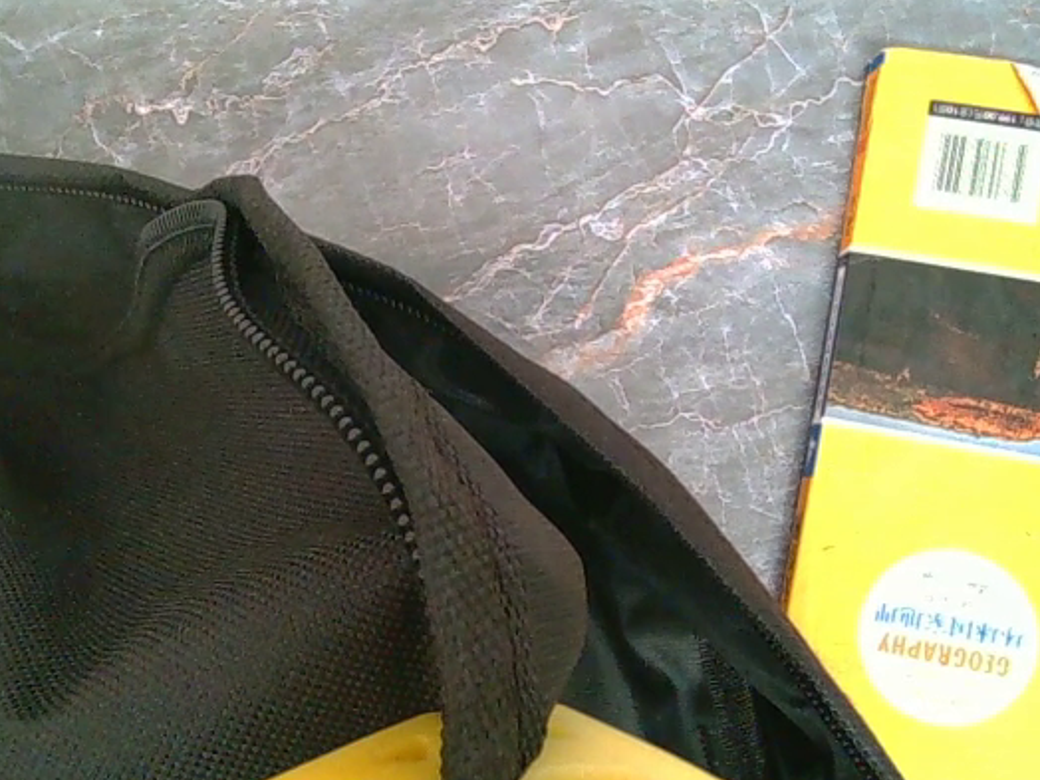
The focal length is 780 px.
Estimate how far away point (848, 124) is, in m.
0.243
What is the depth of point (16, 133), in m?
0.259
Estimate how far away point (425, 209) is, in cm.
24.9
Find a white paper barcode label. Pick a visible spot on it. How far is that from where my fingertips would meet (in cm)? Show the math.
Where the fingertips would meet: pixel (472, 735), depth ≈ 9.4 cm
White paper barcode label: pixel (981, 167), depth ≈ 23.9 cm
Forward = object depth − fingertip depth = 23.9 − 9.4 = 14.5 cm
Right of the fingertips ≈ 15.9 cm
Down from the fingertips ≈ -12.1 cm
Distance = √(forward² + right² + down²) = √(14.5² + 15.9² + (-12.1)²) = 24.7 cm
